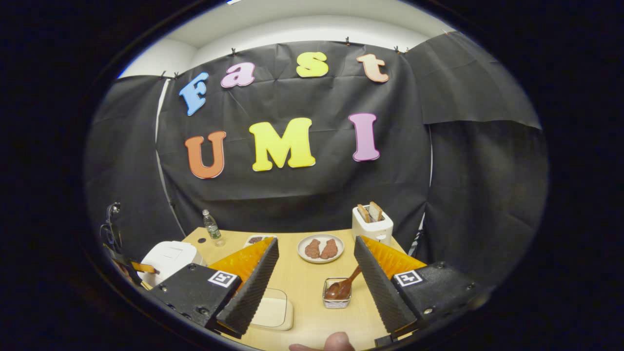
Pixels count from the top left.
Query: How far back from the lens is point [417, 276]?
Result: 6 cm.
Query: How far back from the lens is point [362, 113]?
Result: 83 cm.
Query: How far back from the lens is the wooden spoon @ [343, 286]?
Result: 30 cm.
Query: How far back from the lens is point [211, 118]?
Result: 76 cm.
Query: How far back from the lens is point [211, 180]?
Result: 82 cm.
Query: How far back from the lens is point [192, 135]?
Result: 74 cm.
Query: What's the camera's distance to point [327, 169]?
Result: 87 cm.
